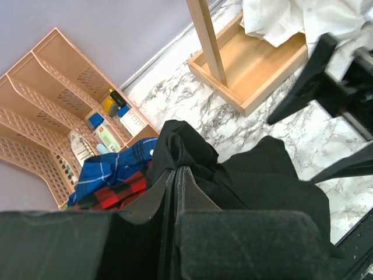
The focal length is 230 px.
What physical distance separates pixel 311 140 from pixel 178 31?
0.56 m

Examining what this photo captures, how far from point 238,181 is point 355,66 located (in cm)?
18.9

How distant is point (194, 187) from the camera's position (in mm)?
103

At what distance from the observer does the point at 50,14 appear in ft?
1.73

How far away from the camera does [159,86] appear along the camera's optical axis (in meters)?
0.74

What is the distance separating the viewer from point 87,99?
0.65 meters

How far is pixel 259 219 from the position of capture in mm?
33

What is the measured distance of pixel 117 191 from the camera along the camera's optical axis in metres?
0.47

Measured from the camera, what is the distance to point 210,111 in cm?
66.2

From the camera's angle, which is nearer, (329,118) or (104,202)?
(104,202)

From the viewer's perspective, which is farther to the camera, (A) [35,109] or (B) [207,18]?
(A) [35,109]

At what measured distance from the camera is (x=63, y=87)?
0.66 metres

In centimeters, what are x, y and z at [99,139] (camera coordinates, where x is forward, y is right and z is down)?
(66.0, -25.7, -1.2)

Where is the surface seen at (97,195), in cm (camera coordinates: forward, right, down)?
(47.6, -18.9, 11.0)

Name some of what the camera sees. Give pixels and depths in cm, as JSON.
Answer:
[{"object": "red-and-blue plaid garment", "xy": [111, 175], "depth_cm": 46.0}]

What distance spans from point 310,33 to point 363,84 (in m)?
0.42

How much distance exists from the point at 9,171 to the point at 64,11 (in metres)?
0.42
